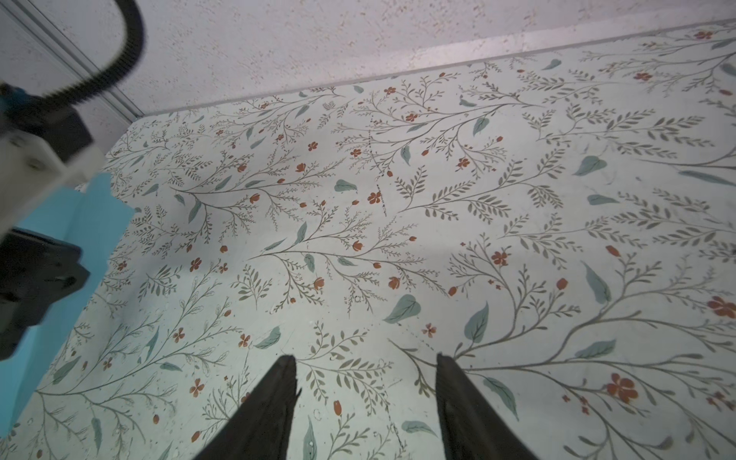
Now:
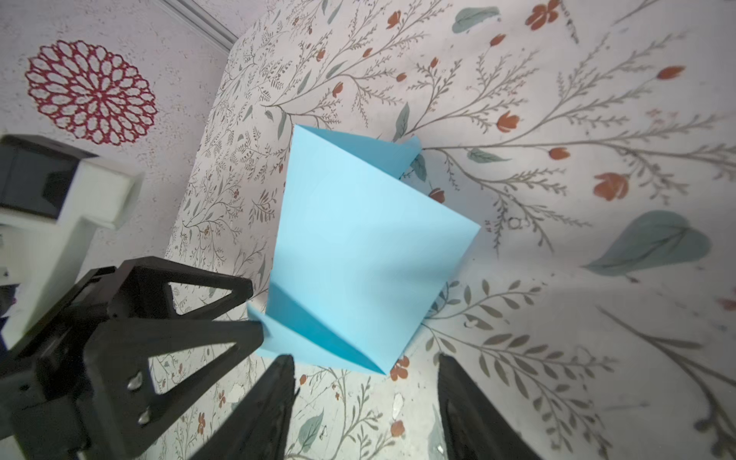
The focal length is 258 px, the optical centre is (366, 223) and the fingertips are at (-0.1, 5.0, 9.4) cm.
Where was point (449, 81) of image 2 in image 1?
[331, 216]
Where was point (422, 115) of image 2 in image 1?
[314, 231]
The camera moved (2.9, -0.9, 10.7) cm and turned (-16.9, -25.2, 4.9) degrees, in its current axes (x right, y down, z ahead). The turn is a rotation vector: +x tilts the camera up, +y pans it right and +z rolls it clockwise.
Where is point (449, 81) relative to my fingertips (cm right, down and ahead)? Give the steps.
Same point in image 1: (331, 216)
Lens distortion: small, but non-square pixels can throw off triangulation
Depth: about 17.2 cm
Right of the camera: about 5.5 cm
Down from the camera: about -8.9 cm
From the fingertips = (right, down, depth) - fingertips = (5.5, -8.9, 17.2) - (-0.1, 5.0, 9.4) = (5.6, -13.9, 7.8) cm
Would the fingertips close on that exact spot? no
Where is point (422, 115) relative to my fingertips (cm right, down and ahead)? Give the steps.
Same point in image 1: (314, 231)
Lens distortion: small, but non-square pixels can throw off triangulation
Depth: about 17.9 cm
Right of the camera: about 3.9 cm
Down from the camera: about -7.1 cm
From the fingertips = (right, down, depth) - fingertips = (3.9, -7.1, 17.9) - (-0.1, 5.0, 9.4) = (4.0, -12.1, 8.5) cm
Would the fingertips close on that exact spot? no
